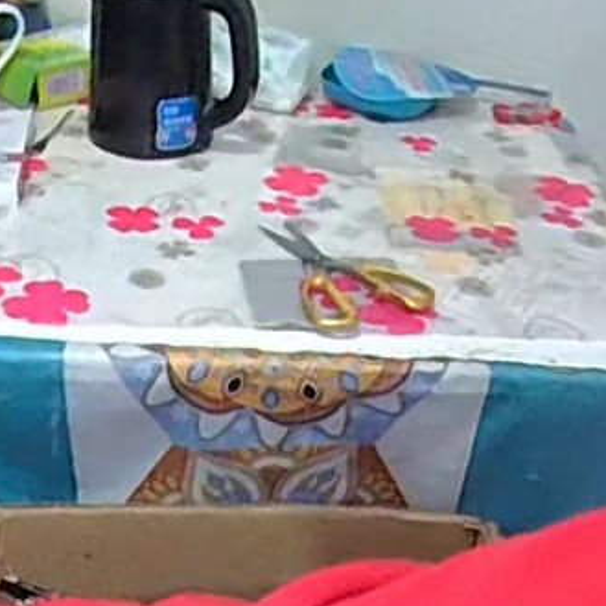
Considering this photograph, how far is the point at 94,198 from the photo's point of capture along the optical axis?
3.176 feet

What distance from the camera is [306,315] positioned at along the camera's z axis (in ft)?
2.704

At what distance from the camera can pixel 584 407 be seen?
0.814m

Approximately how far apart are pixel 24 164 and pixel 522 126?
22.27 inches

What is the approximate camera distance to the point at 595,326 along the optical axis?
2.849 ft

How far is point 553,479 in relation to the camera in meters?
0.859

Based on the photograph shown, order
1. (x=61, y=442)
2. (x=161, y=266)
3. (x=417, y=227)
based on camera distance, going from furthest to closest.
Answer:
1. (x=417, y=227)
2. (x=161, y=266)
3. (x=61, y=442)

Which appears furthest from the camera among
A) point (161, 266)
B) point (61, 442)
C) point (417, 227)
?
point (417, 227)

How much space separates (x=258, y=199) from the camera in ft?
3.252

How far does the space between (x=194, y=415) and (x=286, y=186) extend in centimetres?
31.7

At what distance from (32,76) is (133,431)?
0.504 metres

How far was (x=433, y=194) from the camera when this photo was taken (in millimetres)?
1050

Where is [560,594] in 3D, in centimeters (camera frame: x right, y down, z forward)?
(6.2, 7.0, 24.4)

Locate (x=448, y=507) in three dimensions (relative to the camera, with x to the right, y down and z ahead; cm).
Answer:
(12.3, 17.3, 87.0)

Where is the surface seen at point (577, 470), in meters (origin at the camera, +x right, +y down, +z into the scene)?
(0.227, 0.139, 0.855)

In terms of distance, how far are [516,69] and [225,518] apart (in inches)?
39.60

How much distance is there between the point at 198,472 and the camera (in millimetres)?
822

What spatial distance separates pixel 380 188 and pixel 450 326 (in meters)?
0.233

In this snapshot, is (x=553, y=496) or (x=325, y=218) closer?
(x=553, y=496)

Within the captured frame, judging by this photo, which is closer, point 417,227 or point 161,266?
point 161,266

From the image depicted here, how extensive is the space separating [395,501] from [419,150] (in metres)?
0.433

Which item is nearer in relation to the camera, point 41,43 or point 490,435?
point 490,435

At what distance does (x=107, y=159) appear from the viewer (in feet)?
3.380
